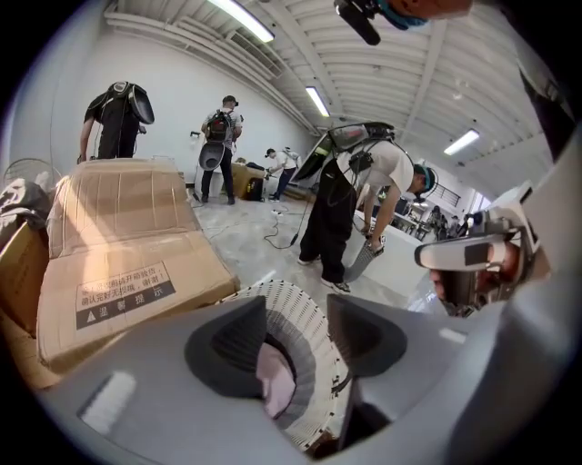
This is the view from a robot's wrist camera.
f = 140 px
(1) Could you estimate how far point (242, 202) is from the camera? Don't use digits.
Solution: Two hundred forty-three centimetres
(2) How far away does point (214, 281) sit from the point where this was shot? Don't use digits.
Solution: Twenty-nine centimetres
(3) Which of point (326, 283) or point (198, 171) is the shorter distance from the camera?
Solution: Point (326, 283)
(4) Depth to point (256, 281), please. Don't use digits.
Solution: Ninety-four centimetres
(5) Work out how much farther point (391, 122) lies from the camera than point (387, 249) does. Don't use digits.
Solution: One hundred three centimetres
